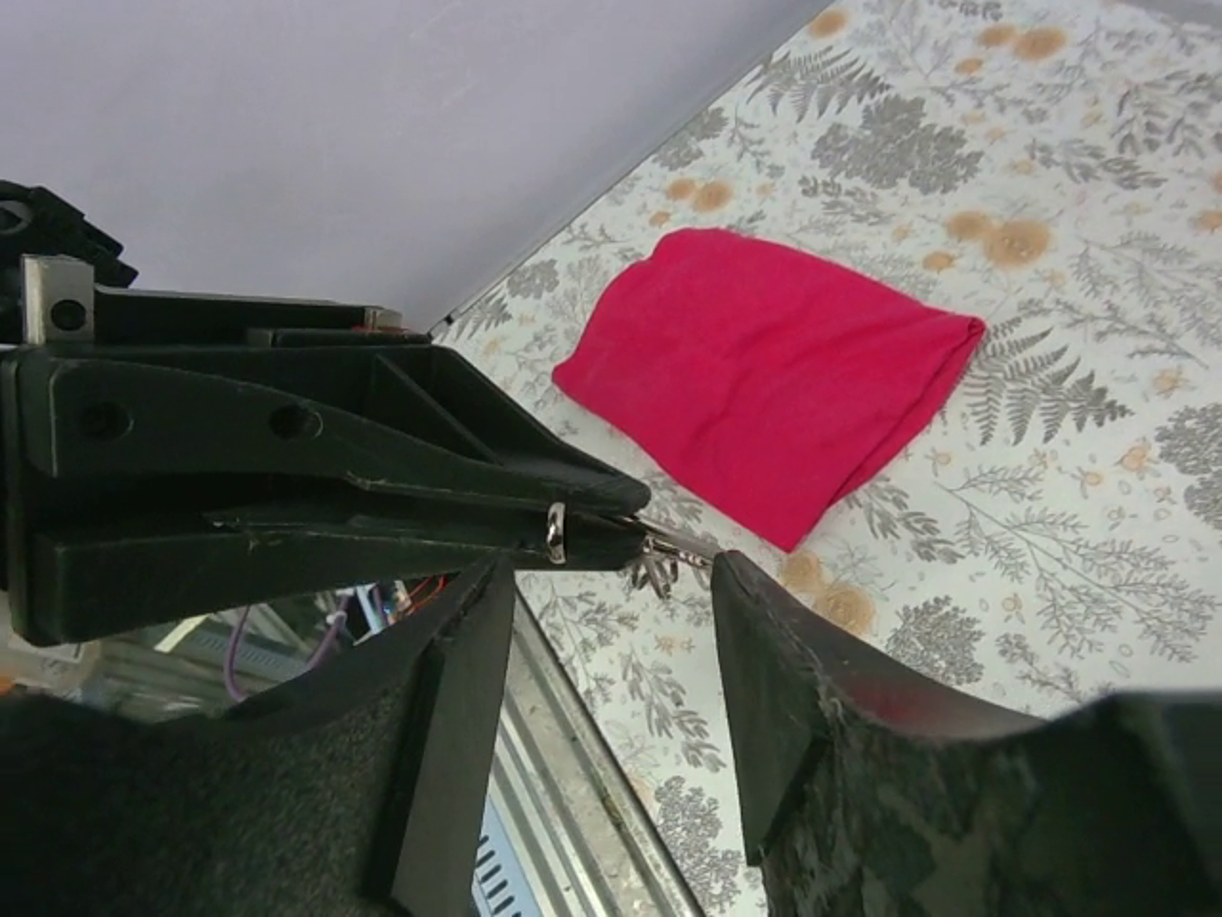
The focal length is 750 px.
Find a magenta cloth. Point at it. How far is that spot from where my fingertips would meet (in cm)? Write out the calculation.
Where the fingertips would meet: at (614, 560), depth ≈ 14.9 cm
Magenta cloth: at (770, 373), depth ≈ 57.9 cm
Forward = object depth - fingertip depth = 57.9 - 14.9 = 43.0 cm
Right of the fingertips ≈ 11.9 cm
Down from the fingertips ≈ -9.1 cm
Straight-line distance = √(forward² + right² + down²) = √(43.0² + 11.9² + (-9.1)²) = 45.5 cm
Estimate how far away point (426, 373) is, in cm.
20.5
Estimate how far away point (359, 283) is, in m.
0.793
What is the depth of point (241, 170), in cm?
66.6
